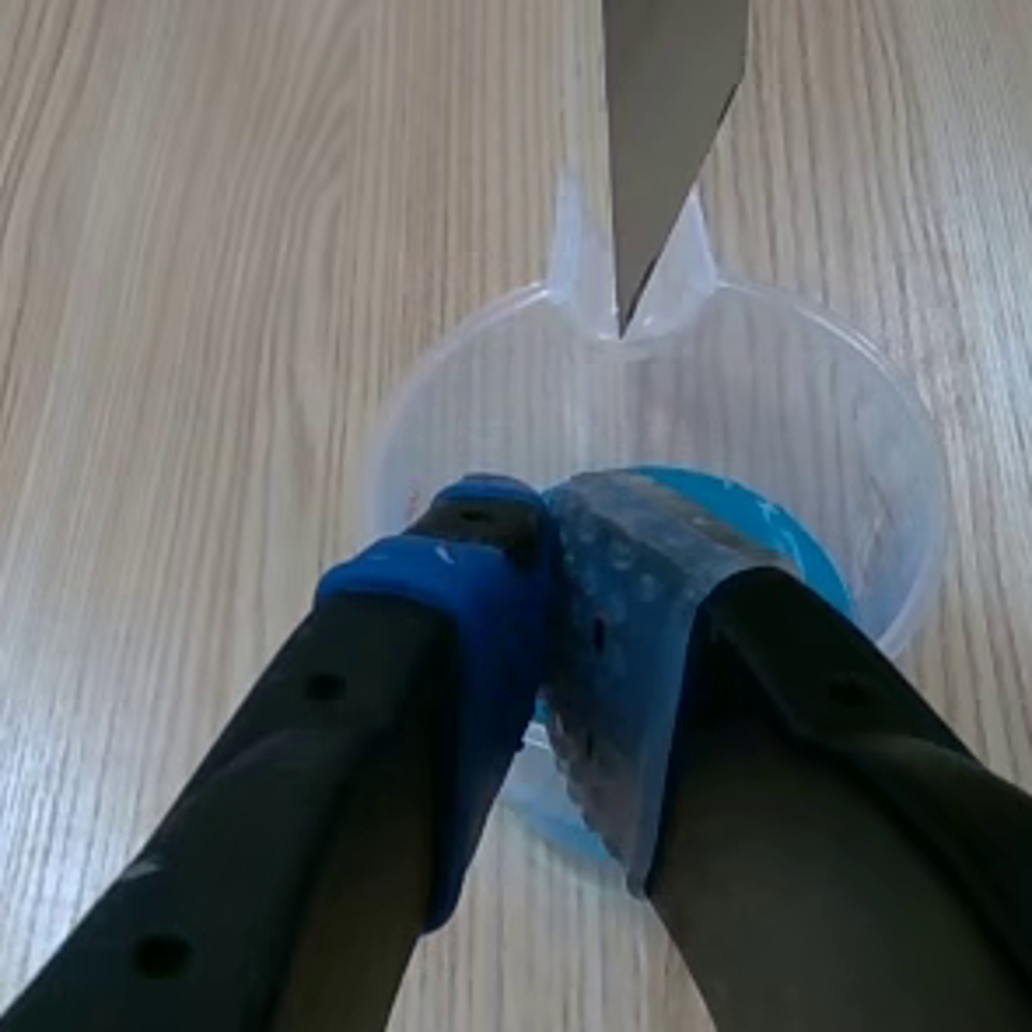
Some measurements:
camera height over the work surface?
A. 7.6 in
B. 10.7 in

B

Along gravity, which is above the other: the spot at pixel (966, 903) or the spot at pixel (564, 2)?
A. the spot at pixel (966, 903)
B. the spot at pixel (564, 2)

A

